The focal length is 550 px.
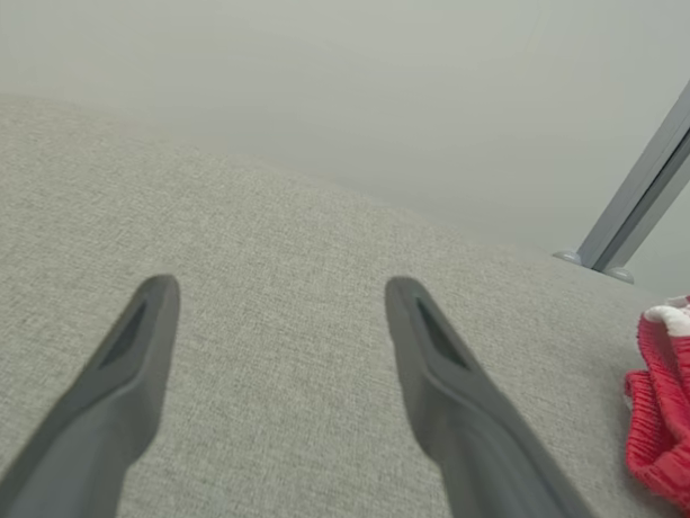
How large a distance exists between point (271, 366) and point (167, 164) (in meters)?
0.21

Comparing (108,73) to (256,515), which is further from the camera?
(108,73)

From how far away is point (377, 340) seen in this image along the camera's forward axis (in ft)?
0.91

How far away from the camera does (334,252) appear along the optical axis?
336 millimetres

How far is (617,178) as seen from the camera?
2.254ft

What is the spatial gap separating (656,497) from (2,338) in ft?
0.93

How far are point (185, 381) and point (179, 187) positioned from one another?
0.558 ft

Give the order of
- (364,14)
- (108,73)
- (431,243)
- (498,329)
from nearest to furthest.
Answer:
(498,329)
(431,243)
(364,14)
(108,73)

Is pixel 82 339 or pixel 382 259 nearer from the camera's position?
pixel 82 339

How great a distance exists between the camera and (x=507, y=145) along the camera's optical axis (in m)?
0.69

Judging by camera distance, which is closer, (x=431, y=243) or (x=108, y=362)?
(x=108, y=362)

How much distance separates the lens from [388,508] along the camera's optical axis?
0.20m

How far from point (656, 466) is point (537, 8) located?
1.718 feet

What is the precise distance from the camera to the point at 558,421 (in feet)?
0.87

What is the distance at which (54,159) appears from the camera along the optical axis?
0.34 m

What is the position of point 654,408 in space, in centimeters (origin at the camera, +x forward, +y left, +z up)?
(25.8, -13.8, -6.7)

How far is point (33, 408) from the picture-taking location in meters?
0.20

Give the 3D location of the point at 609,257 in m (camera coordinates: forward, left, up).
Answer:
(0.751, -0.345, 0.002)

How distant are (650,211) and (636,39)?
212 mm

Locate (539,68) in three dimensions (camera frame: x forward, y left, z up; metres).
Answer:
(0.636, -0.218, 0.215)

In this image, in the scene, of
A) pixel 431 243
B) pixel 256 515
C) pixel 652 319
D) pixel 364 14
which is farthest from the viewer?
pixel 364 14

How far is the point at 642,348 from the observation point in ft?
0.91

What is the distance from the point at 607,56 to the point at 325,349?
53.1 cm
